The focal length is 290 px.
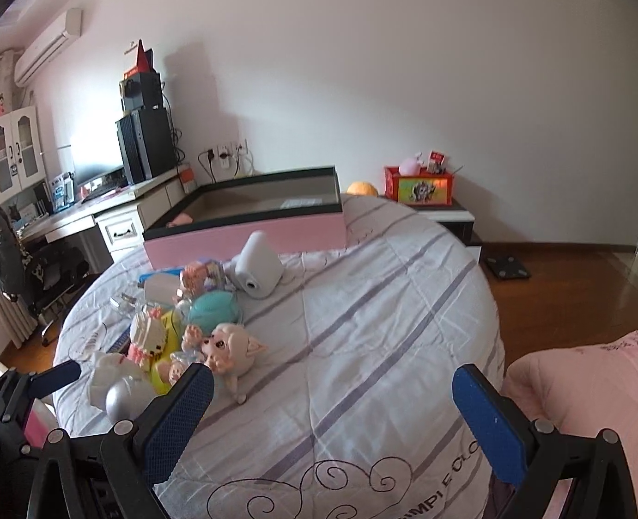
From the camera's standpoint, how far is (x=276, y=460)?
0.435 feet

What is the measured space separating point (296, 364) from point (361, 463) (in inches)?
3.46

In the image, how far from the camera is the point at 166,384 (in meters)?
0.172

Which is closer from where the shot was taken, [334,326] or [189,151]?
[334,326]

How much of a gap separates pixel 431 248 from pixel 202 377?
298 mm

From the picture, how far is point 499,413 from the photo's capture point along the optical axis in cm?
6.4

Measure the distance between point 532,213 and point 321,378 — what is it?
199.7 cm

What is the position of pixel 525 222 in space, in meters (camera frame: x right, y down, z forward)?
(1.386, -0.284, 1.552)

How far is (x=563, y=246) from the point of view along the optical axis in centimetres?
159.8

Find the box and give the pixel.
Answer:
[249,228]

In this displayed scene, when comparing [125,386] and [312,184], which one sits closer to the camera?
[125,386]

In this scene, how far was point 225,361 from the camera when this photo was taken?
6.81 inches

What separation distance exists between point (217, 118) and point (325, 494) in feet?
5.376

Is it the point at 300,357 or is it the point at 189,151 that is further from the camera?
the point at 189,151

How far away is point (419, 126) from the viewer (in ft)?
4.423

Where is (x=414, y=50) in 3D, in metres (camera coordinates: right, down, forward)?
(0.479, -1.120, 1.142)

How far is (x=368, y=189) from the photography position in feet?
4.173

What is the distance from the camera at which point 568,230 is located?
1534 mm
